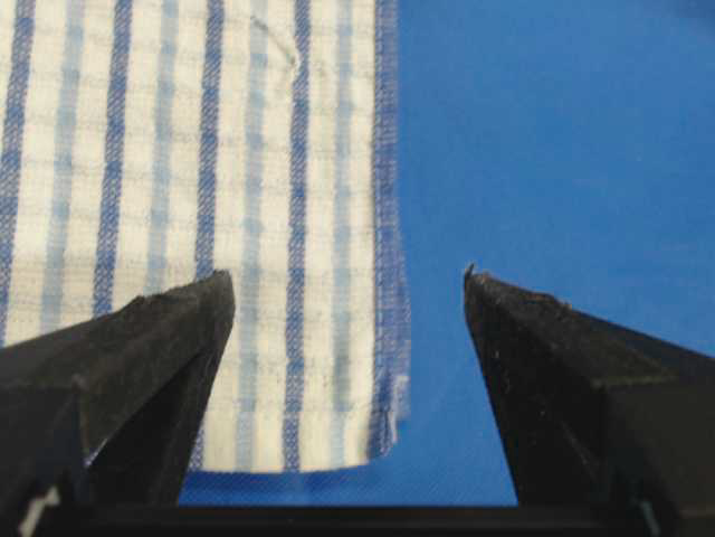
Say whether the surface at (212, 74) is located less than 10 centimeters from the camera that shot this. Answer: no
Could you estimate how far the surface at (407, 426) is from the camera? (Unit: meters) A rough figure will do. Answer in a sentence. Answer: Along the camera's viewing axis, the surface at (407, 426) is 0.20 meters out.
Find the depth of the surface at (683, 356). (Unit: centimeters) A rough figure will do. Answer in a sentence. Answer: Seen from the camera, the surface at (683, 356) lies at a depth of 10 centimeters.
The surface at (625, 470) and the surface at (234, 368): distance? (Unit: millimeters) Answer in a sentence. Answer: As the crow flies, the surface at (625, 470) to the surface at (234, 368) is 118 millimeters.
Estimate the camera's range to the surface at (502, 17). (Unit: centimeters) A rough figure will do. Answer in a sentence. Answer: From where the picture was taken, the surface at (502, 17) is about 24 centimeters away.
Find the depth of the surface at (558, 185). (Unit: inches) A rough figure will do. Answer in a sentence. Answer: The camera sees the surface at (558, 185) at a depth of 9 inches.
